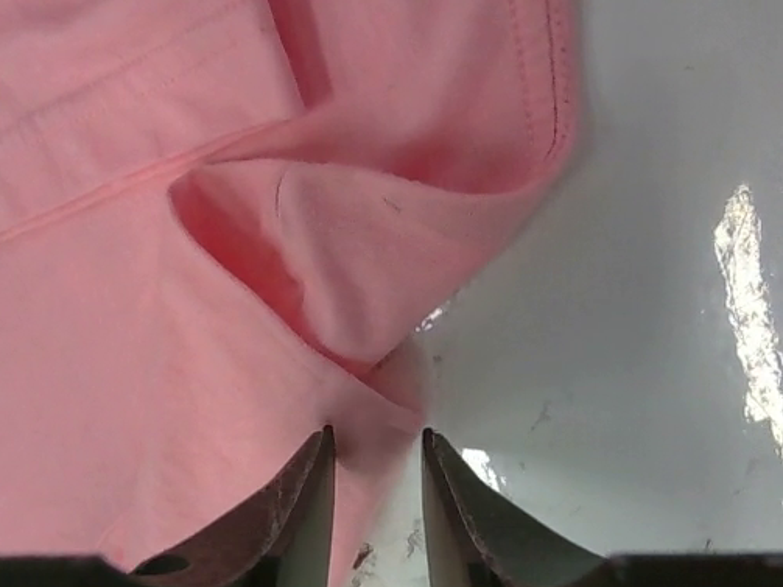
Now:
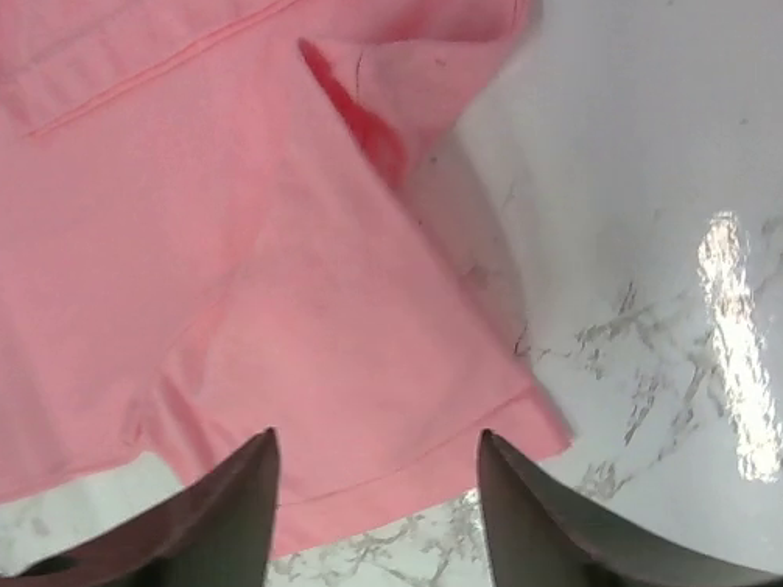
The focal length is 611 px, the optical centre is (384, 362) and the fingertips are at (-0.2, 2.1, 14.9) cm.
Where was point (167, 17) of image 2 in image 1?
[69, 148]
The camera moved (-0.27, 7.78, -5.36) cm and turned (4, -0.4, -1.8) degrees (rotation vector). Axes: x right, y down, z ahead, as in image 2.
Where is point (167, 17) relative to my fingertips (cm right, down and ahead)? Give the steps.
Match in image 1: (69, 148)
Lens distortion: small
Corrected for the turn = (69, 148) rotated by (-4, 0.4, 1.8) degrees = (87, 186)
Disparity in y = 186 - 17 = 169 px
Pixels from centre = 186 - 362 = -176 px
Depth = (focal length * move down - pixels from centre * move ahead) / disparity = (611 * 7.78 - (-176) * (-5.36)) / 169 = (4753.58 - 943.36) / 169 = 3810.22 / 169 = 22.5 cm
Right of the camera: about -8.1 cm
Down from the camera: about -12.9 cm
Offset = (right, down, depth) - fingertips = (-8.1, -12.9, 22.5) - (-0.2, 2.1, 14.9) = (-7.9, -15.0, 7.6) cm
Would the fingertips close on that exact spot? no
